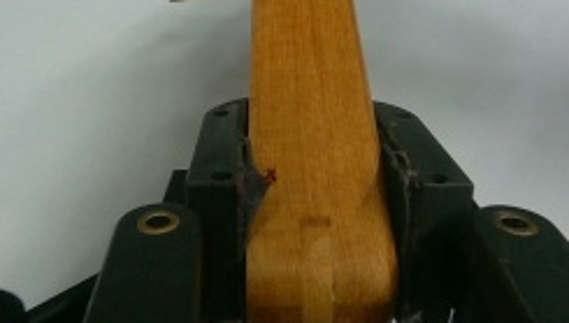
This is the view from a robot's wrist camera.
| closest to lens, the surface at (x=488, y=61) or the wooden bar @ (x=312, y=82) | wooden bar @ (x=312, y=82) |
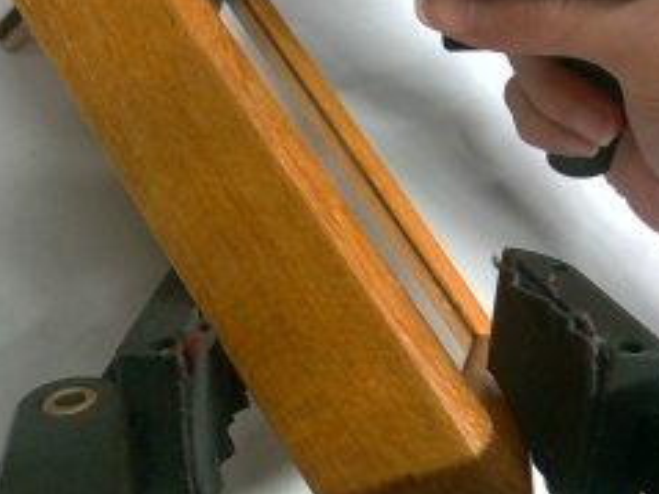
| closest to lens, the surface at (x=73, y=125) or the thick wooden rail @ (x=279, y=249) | thick wooden rail @ (x=279, y=249) |
